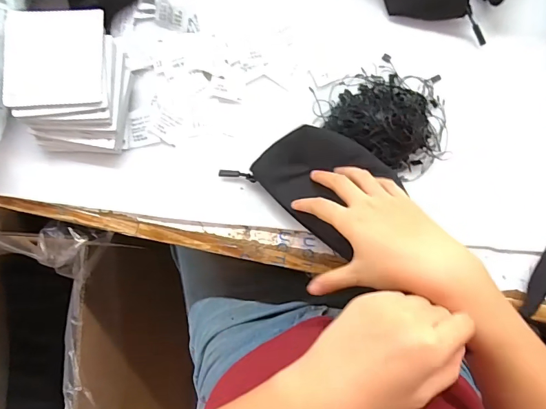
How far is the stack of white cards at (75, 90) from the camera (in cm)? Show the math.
Edges: (69, 9), (69, 152)
Actual size ≈ 15.8 cm
Size in the image = 152 - 9 = 143 px
Focal length ≈ 390 px
Distance = focal length × actual size / size in the image = 390 × 15.8 / 143 = 43.1 cm
